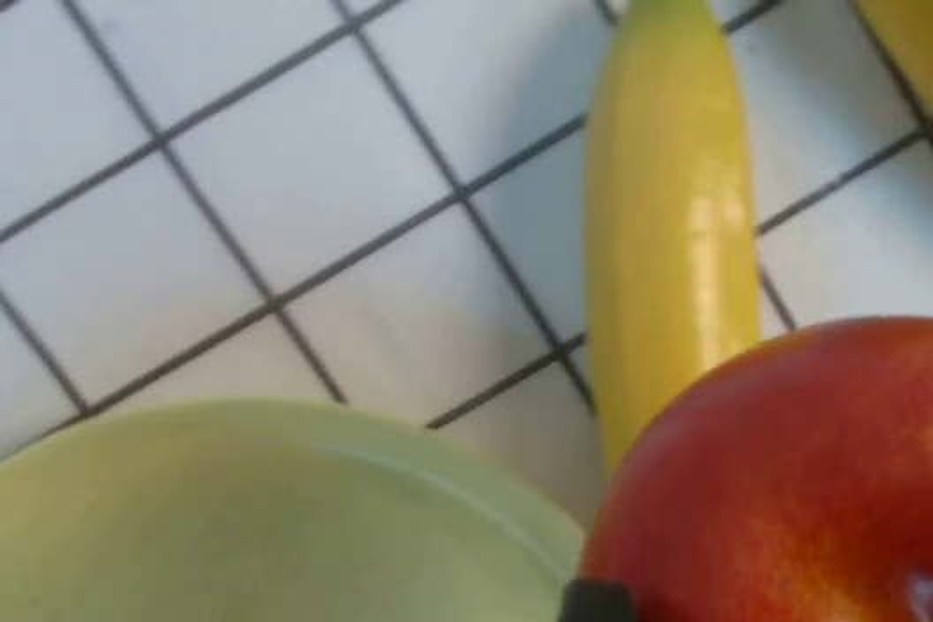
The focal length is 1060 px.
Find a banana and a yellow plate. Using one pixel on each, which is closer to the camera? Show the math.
Banana: at (674, 299), depth ≈ 20.2 cm
Yellow plate: at (276, 610), depth ≈ 25.7 cm
Depths: 20.2 < 25.7
Answer: banana
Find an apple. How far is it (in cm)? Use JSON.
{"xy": [866, 534], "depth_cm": 9.9}
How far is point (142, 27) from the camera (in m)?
0.247
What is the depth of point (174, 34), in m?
0.247
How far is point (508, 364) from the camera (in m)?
0.255
